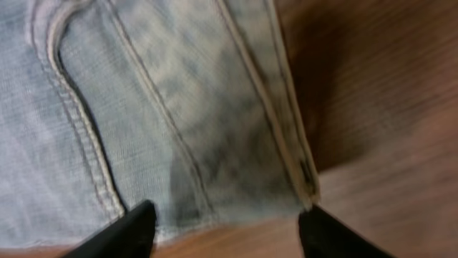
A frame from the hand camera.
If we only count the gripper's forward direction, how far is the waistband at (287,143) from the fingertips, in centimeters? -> 1.7 cm
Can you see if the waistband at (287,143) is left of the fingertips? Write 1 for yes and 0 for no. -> 0
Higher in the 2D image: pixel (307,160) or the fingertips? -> pixel (307,160)
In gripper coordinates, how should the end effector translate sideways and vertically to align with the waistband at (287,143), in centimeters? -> right 2.6 cm, up 2.3 cm
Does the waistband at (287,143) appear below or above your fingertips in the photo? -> above
